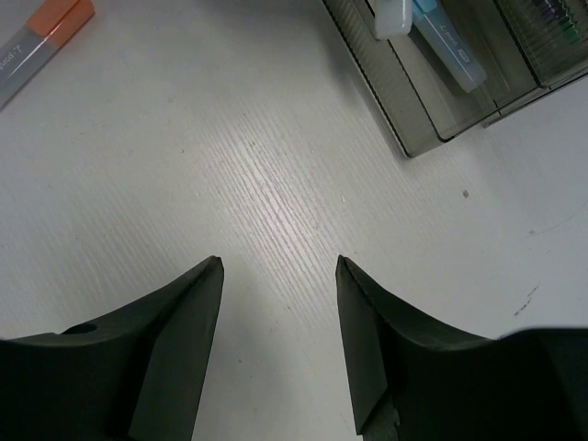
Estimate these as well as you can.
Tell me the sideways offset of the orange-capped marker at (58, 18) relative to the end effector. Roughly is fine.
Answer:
Left by 16 centimetres.
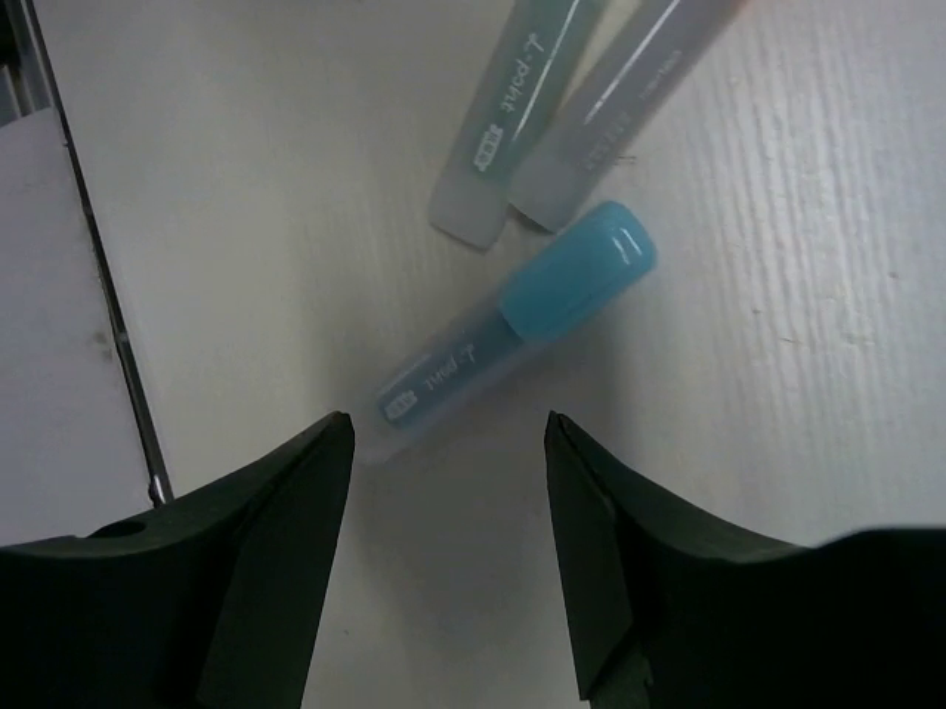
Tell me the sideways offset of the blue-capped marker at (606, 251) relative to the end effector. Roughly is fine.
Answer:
Right by 4 centimetres.
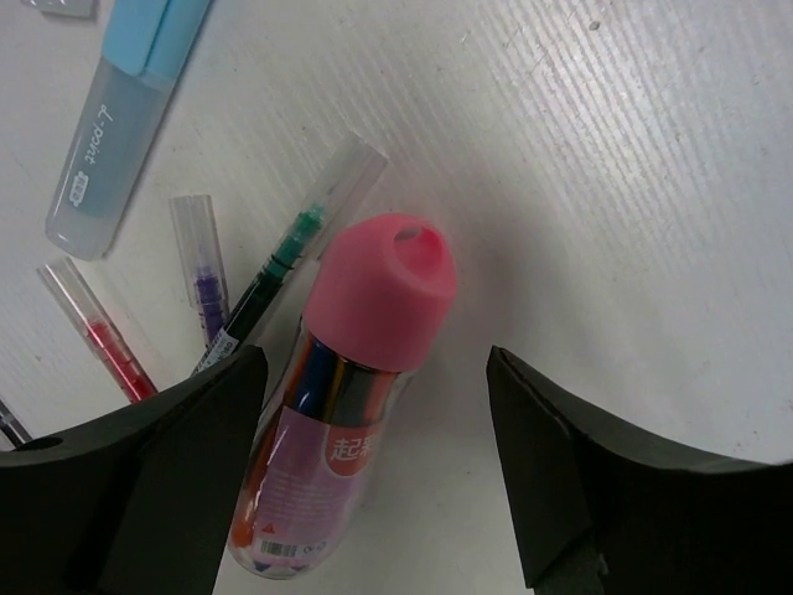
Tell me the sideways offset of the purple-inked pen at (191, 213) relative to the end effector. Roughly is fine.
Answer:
Left by 7 centimetres.
